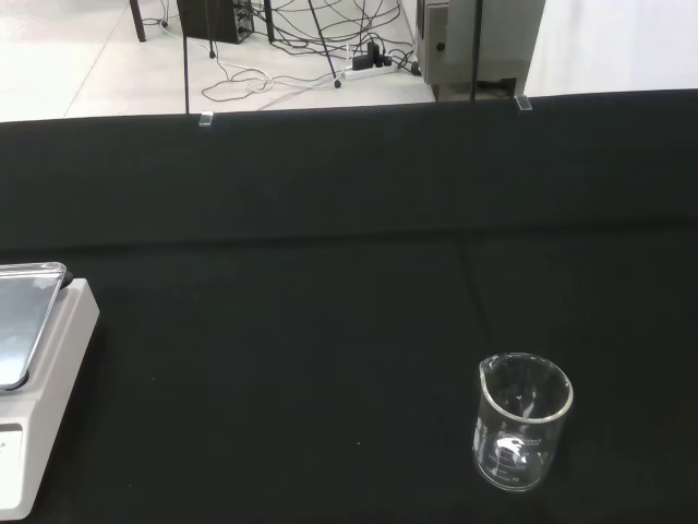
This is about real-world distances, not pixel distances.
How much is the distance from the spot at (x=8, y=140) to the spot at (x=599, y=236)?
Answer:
around 832 millimeters
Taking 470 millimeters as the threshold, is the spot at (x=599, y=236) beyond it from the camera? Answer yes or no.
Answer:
yes
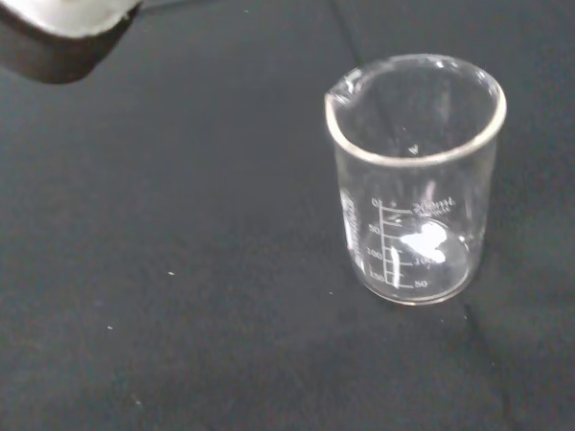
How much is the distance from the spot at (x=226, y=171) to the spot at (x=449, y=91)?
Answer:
around 157 millimeters
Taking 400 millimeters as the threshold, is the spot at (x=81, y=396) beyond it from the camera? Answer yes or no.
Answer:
no
